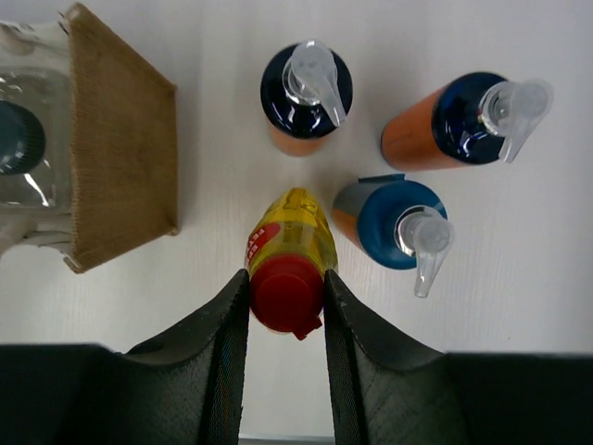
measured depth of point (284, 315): 12.9 cm
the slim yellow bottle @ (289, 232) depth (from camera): 16.2 cm
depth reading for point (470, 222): 35.8 cm
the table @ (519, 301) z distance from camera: 36.9 cm
